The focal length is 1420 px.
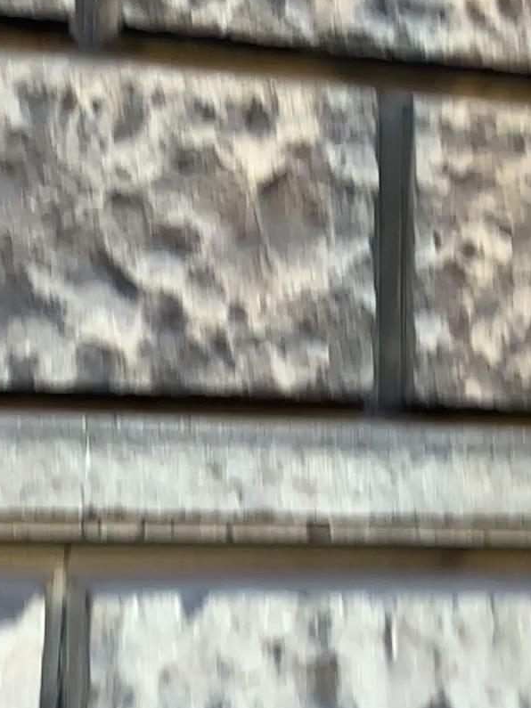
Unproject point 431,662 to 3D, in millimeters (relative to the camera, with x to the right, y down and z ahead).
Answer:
(224, 412, 1982)

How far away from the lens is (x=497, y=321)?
81.5 inches

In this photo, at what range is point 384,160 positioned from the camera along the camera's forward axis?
2041mm

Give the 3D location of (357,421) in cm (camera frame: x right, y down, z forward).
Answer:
(13, 9, 199)

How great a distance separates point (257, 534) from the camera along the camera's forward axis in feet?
6.32

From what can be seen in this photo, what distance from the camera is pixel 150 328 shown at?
6.28ft

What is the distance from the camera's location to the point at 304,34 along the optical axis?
2.02 m

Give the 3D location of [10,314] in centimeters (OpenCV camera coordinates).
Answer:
(-33, -5, 186)

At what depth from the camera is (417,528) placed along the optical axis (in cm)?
199

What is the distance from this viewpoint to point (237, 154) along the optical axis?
6.49 feet

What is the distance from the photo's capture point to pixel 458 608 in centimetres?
200

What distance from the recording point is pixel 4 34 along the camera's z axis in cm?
193
